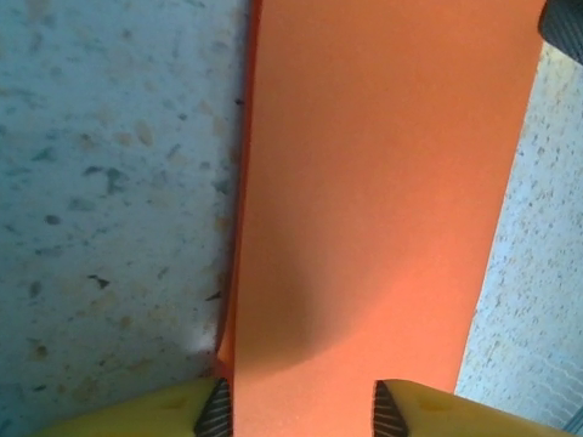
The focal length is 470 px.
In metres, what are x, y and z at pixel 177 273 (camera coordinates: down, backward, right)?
(0.009, -0.076, -0.018)

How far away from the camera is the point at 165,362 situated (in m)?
0.082

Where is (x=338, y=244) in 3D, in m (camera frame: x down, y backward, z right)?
(0.005, -0.098, 0.010)

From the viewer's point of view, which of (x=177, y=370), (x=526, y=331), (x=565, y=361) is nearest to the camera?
(x=177, y=370)

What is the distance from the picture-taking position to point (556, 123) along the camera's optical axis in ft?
0.499

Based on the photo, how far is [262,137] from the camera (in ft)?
0.250

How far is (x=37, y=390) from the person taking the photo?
0.068m

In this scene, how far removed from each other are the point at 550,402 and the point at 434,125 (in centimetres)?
32.9

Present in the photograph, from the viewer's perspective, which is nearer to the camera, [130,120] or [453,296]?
[130,120]

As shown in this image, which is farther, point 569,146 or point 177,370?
point 569,146

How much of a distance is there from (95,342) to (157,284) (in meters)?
0.012

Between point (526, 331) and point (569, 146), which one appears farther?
point (526, 331)

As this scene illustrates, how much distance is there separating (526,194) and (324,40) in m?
0.112

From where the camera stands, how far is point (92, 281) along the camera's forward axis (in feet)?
0.220

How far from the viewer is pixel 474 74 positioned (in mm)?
108

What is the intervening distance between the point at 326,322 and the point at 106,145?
0.064 meters

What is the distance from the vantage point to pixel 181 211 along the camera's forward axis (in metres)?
0.072

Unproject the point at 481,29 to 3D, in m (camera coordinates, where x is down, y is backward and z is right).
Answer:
(-0.041, -0.103, 0.041)

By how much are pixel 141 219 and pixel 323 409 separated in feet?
0.250

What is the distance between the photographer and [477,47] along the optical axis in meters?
0.105

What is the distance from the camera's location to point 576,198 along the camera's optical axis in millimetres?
196

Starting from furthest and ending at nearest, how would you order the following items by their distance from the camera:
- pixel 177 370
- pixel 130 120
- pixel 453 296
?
pixel 453 296 → pixel 177 370 → pixel 130 120
